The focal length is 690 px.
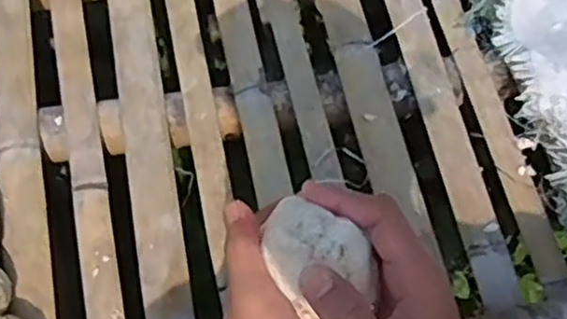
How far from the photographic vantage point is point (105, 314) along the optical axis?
618 mm

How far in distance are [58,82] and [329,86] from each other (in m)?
0.290

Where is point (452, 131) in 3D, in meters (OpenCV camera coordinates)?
(0.175, -0.029, 0.743)

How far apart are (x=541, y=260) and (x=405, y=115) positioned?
0.200m

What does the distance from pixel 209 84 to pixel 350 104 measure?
15.1cm

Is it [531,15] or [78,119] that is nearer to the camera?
[78,119]

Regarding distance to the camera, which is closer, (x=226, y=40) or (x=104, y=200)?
(x=104, y=200)

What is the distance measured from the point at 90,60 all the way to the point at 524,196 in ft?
1.552

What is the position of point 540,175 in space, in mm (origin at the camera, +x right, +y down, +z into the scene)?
(257, 18, 721)

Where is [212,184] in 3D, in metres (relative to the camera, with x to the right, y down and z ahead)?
(-0.071, 0.025, 0.688)

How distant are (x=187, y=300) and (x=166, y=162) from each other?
0.147 meters

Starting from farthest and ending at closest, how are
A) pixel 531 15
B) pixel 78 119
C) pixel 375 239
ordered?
pixel 531 15, pixel 78 119, pixel 375 239

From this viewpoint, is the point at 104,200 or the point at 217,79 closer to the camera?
the point at 104,200

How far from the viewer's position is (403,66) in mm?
776

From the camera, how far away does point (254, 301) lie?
364mm

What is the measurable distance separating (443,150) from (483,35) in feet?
0.491

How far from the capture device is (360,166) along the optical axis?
721 millimetres

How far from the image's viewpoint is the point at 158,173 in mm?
687

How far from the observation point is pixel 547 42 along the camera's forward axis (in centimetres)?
77.3

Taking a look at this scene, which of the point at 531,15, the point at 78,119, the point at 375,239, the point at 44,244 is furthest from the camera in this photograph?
the point at 531,15

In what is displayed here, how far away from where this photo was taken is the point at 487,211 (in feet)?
2.267

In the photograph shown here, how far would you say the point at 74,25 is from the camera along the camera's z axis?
0.761 m

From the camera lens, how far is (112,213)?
2.183 ft
